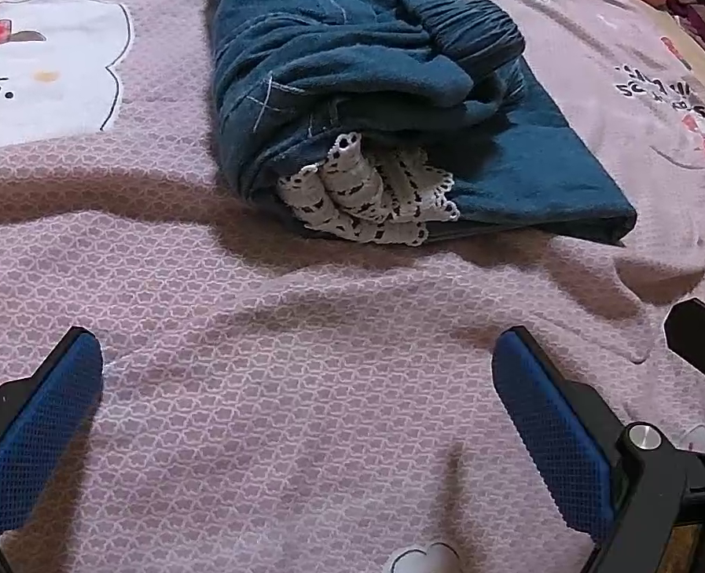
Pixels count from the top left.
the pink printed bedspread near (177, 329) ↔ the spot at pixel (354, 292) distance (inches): 2
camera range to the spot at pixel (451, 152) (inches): 7
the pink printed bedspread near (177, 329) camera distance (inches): 5
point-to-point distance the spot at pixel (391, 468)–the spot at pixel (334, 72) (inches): 5
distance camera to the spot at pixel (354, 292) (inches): 6
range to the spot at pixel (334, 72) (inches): 5
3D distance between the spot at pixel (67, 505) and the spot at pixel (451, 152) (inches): 7
